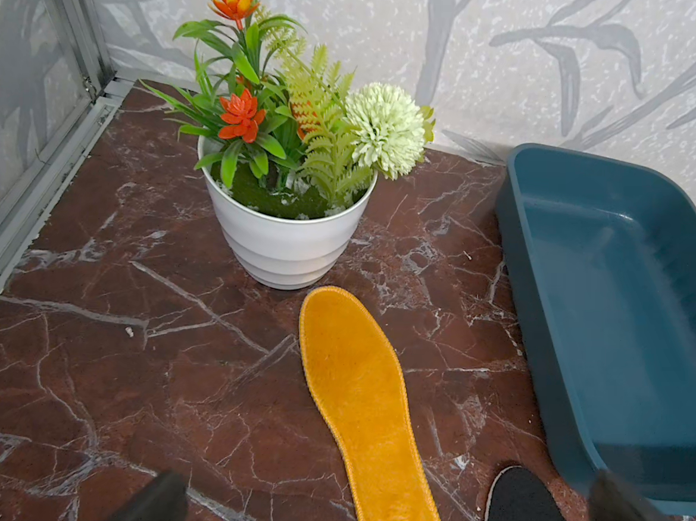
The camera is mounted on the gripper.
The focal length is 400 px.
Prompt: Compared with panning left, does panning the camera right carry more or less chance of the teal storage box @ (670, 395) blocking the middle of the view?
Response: more

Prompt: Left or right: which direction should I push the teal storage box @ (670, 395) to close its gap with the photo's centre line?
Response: left

